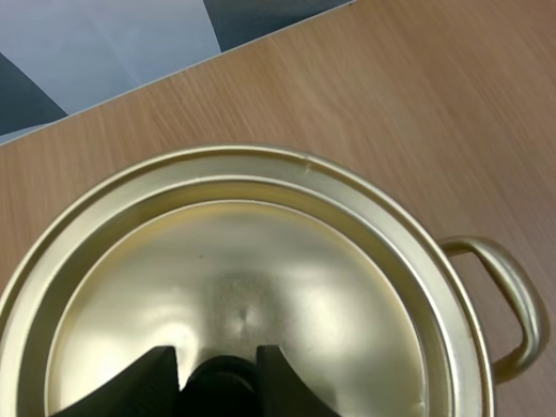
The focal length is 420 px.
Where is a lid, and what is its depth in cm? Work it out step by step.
Position in the image: (217, 250)
Endpoints: (12, 281), (480, 343)
Span in pixels = sqrt((480 - 12)**2 + (343 - 281)**2) = 472 px
Real span ~ 16.1 cm
Depth = focal length * real span / span in pixels = 420 * 16.1 / 472 = 14.3 cm
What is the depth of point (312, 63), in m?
0.285
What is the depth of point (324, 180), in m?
0.148
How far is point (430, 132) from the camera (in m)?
0.256
